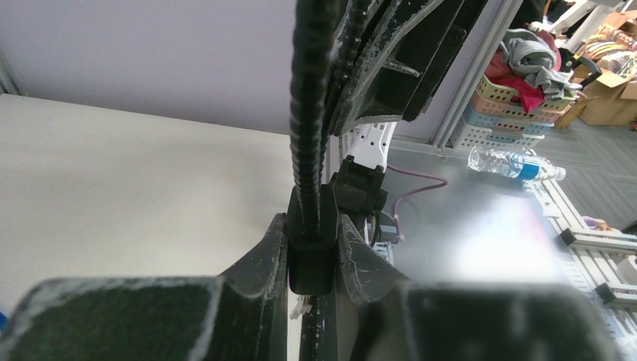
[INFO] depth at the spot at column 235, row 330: 4.0cm.
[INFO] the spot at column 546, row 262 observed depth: 60.9cm.
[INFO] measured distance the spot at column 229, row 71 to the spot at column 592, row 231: 83.5cm.
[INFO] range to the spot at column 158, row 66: 70.6cm.
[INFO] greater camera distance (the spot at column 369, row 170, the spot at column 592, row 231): The spot at column 592, row 231.
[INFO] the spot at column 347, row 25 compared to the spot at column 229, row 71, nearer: The spot at column 347, row 25.
